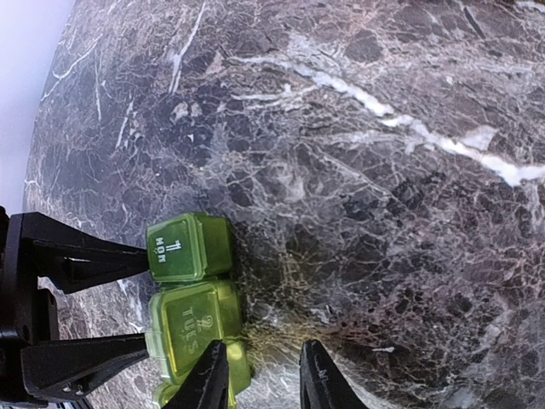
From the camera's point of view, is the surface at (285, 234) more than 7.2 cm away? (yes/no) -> yes
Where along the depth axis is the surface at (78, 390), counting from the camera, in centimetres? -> 11.0 cm
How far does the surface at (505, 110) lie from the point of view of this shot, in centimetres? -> 7.5 cm
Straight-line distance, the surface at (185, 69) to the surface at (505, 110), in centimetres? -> 17.2 cm
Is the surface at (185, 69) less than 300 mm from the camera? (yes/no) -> yes
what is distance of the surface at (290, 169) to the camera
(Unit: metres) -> 0.122 m
